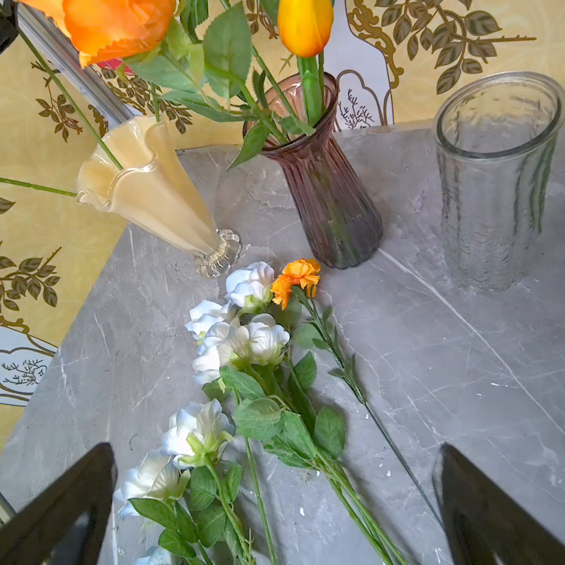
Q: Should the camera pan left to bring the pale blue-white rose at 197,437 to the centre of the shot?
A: yes
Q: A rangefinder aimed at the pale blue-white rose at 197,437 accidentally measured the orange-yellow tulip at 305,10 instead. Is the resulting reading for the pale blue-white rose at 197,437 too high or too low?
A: too low
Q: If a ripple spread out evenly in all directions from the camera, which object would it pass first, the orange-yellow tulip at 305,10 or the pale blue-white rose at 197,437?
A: the orange-yellow tulip
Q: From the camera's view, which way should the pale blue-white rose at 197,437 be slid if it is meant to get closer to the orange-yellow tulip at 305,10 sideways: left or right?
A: right
